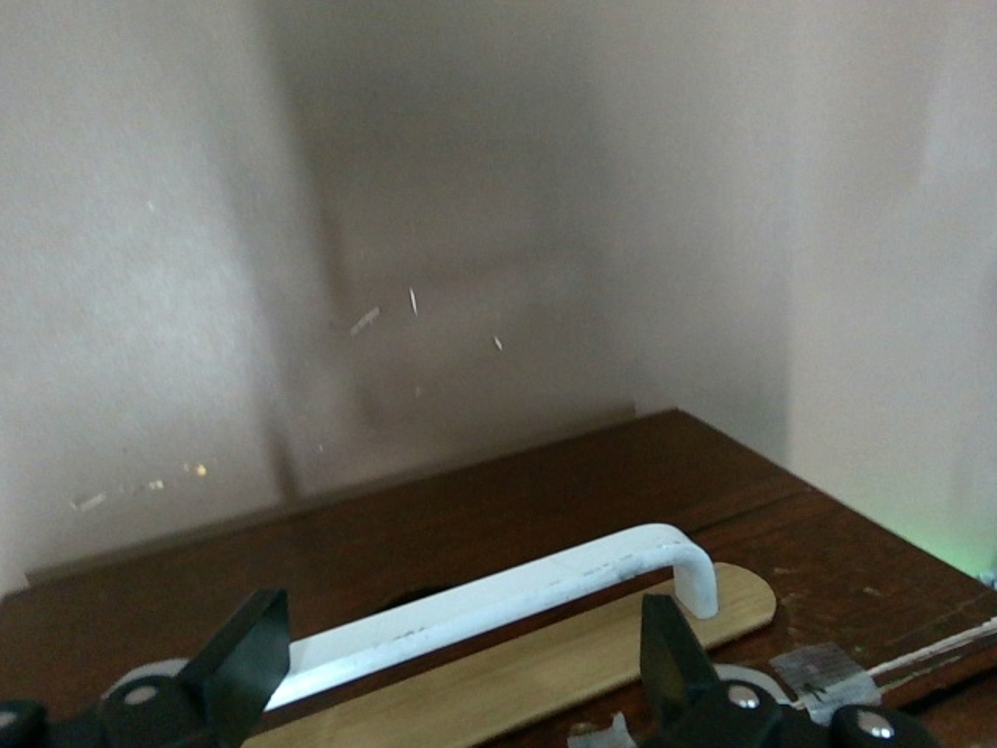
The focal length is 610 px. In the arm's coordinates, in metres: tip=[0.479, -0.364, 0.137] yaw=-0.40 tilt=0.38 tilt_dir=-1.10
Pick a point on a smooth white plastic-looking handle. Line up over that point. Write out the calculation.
Smooth white plastic-looking handle: at (514, 600)
Spot straight below the gripper: (465, 609)
Error right in the picture ≈ 0.012 m
Error up in the picture ≈ 0.005 m
Picture right, in the arm's axes = (cos(yaw), sin(yaw)) = (cos(-0.40), sin(-0.40)) = (0.921, -0.389)
Picture up, in the arm's axes = (-sin(yaw), cos(yaw)) = (0.389, 0.921)
Move = error right * picture right + error up * picture up = 0.012 * (0.921, -0.389) + 0.005 * (0.389, 0.921) = (0.013, 0.000) m
Goal = tip + move = (0.479, -0.364) + (0.013, 0.000) = (0.492, -0.364) m
Length of the move = sqrt(0.013^2 + 0.000^2) = 0.013 m
Lined up already (within 0.02 m)? 0.013 < 0.02, so yes
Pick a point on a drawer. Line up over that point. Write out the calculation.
Drawer: at (514, 678)
Spot straight below the gripper: (465, 609)
Error right in the picture ≈ 0.014 m
Error up in the picture ≈ -0.031 m
Picture right, in the arm's axes = (cos(yaw), sin(yaw)) = (cos(-0.40), sin(-0.40)) = (0.921, -0.389)
Picture up, in the arm's axes = (-sin(yaw), cos(yaw)) = (0.389, 0.921)
Move = error right * picture right + error up * picture up = 0.014 * (0.921, -0.389) + (-0.031) * (0.389, 0.921) = (0.001, -0.034) m
Goal = tip + move = (0.479, -0.364) + (0.001, -0.034) = (0.480, -0.398) m
Length of the move = sqrt(0.001^2 + (-0.034)^2) = 0.034 m
Lined up already (within 0.02 m)? 0.034 >= 0.02, so no
